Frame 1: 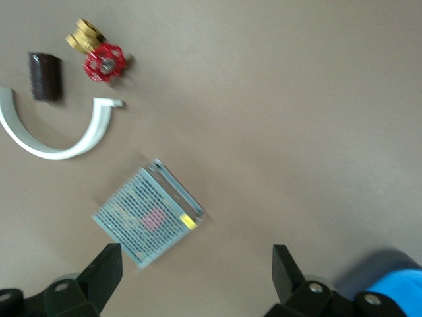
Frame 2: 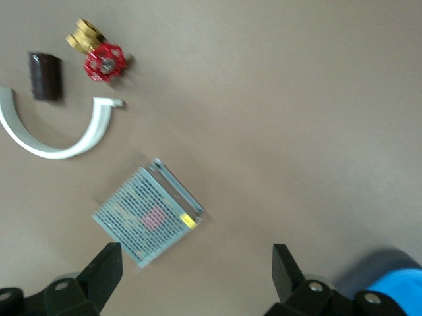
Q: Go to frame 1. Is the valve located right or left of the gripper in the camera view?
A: left
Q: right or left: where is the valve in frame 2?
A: left
